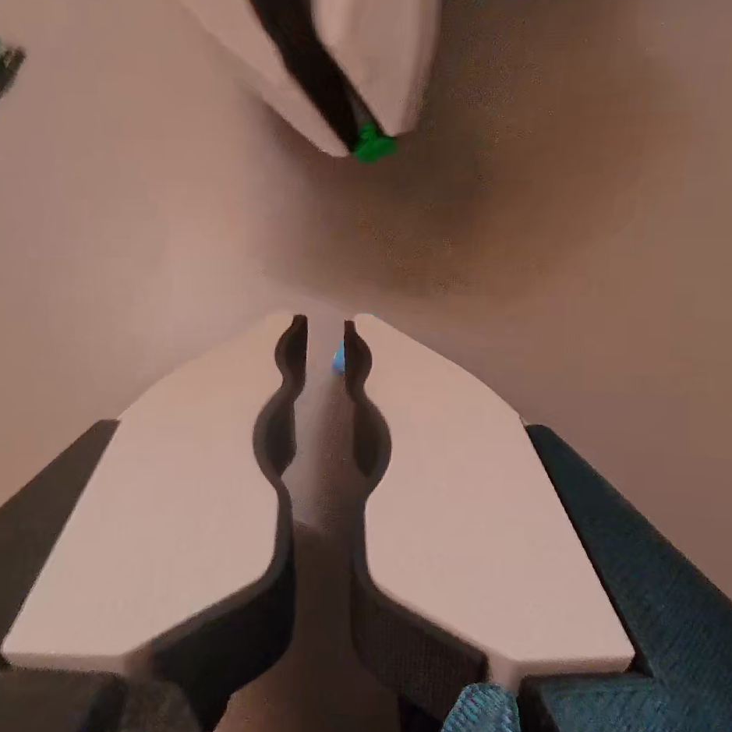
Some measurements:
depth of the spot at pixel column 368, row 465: 11 centimeters
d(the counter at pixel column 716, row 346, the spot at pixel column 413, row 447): 9 centimeters
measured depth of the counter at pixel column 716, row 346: 15 centimeters
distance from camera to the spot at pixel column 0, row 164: 20 centimeters
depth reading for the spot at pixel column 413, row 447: 9 centimeters
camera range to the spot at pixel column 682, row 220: 16 centimeters
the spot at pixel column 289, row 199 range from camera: 18 centimeters
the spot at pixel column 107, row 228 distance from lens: 18 centimeters
